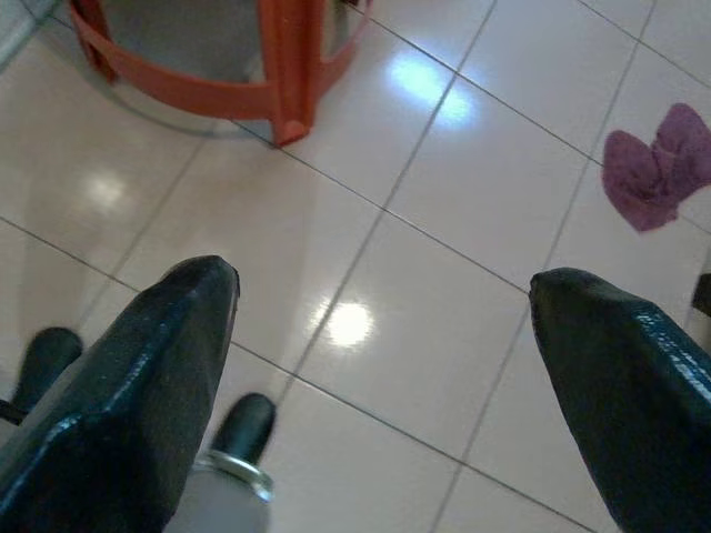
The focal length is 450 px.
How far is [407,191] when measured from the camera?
74.8 centimetres

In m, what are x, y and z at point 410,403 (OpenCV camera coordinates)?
(0.084, 0.216, 0.680)

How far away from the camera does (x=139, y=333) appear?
64 millimetres

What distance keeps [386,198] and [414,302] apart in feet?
0.58

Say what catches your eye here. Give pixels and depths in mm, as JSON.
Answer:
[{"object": "purple rag", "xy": [660, 167], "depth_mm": 868}]

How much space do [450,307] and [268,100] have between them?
416mm

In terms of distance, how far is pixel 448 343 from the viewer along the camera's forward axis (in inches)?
28.17

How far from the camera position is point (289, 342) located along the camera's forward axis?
66.3 centimetres

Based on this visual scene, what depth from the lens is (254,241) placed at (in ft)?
2.24

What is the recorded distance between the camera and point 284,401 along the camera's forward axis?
2.053 feet

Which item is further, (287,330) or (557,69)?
(557,69)

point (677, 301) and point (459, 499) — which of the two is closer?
point (459, 499)

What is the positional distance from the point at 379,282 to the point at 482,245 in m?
0.20

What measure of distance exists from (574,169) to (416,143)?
0.32 m

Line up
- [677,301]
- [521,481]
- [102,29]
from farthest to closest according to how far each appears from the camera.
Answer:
[677,301] → [521,481] → [102,29]

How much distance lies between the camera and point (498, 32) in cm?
84.3

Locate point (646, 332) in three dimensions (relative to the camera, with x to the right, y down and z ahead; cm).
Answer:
(4.3, 1.1, 6.6)

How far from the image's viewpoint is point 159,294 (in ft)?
0.24
